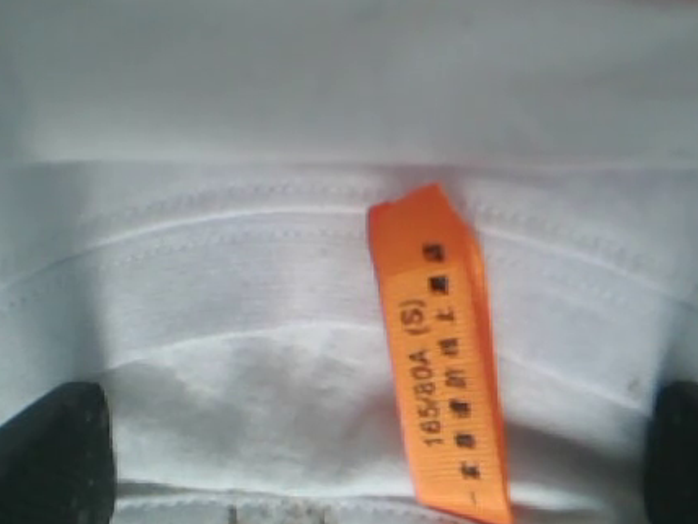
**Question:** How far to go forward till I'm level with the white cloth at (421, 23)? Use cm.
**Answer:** 0.9 centimetres.

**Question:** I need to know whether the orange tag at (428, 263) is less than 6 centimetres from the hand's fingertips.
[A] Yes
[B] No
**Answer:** A

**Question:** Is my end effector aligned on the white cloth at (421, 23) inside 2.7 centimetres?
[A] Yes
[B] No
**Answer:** B

